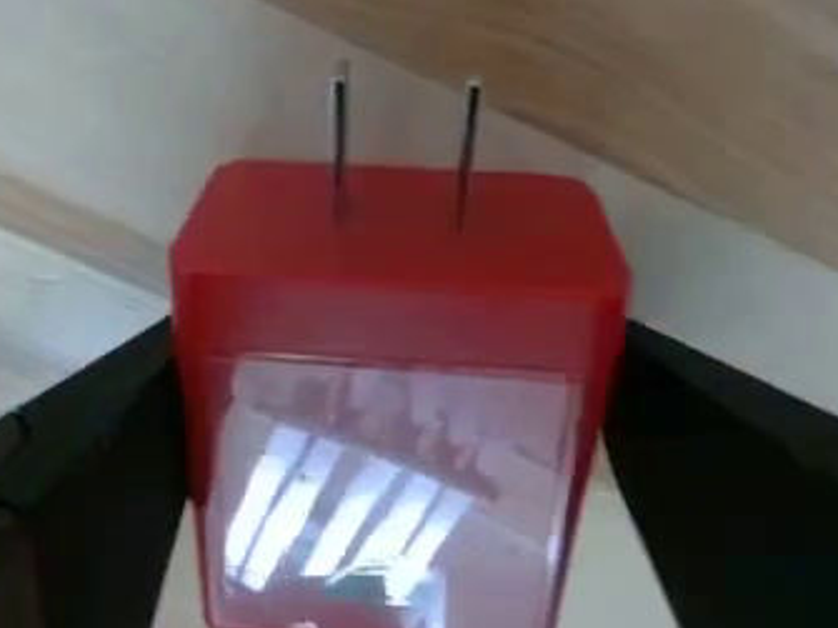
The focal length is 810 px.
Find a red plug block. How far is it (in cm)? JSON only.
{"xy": [396, 379], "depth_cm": 8.3}
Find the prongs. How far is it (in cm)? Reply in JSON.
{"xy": [338, 151], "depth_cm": 9.5}
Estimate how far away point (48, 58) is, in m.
0.10
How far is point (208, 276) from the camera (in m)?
0.08
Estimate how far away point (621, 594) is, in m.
0.13
